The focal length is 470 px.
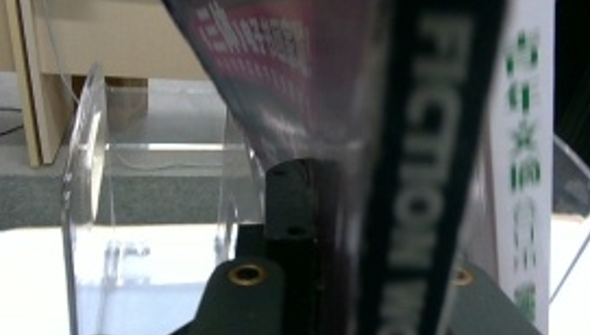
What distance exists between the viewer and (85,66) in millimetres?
1416

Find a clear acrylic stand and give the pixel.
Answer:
(88, 207)

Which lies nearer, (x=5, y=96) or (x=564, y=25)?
(x=564, y=25)

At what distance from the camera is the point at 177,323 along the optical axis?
0.955ft

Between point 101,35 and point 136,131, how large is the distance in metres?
1.230

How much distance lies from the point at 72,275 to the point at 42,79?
145.1cm

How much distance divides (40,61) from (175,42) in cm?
40.1

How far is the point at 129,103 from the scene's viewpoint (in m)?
0.290

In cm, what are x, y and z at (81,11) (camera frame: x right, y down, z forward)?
(-61.1, -44.6, 132.5)

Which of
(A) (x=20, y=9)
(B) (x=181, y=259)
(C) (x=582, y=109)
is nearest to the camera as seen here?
(B) (x=181, y=259)

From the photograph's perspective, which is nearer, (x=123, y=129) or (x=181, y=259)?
(x=123, y=129)

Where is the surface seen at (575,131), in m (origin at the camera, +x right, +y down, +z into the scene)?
(0.844, -0.109, 1.436)

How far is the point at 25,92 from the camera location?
4.627ft

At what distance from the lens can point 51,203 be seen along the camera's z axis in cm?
139.3

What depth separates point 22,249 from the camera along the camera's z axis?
336mm

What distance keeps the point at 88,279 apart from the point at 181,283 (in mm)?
113

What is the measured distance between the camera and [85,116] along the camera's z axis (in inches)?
8.13

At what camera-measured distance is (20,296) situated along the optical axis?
11.73 inches
